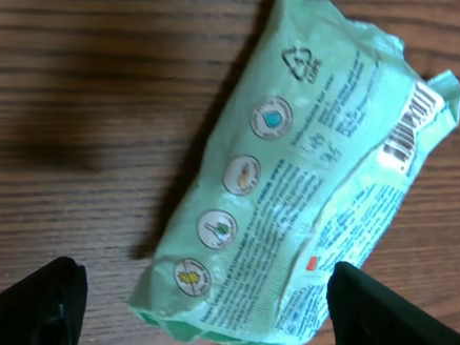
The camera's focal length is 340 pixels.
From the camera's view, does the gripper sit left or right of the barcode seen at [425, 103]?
left

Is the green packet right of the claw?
yep

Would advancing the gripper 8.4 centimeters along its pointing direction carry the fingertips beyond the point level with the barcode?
yep

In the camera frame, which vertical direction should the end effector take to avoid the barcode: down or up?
down

